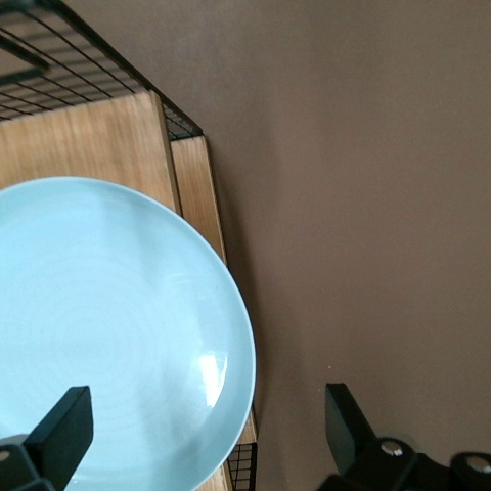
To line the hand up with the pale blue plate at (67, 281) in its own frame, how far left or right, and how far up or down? Left: 7.4 cm; up: 3.7 cm.
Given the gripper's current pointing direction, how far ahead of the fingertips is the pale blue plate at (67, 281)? 4.3 cm.
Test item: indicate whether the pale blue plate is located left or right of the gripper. Left.
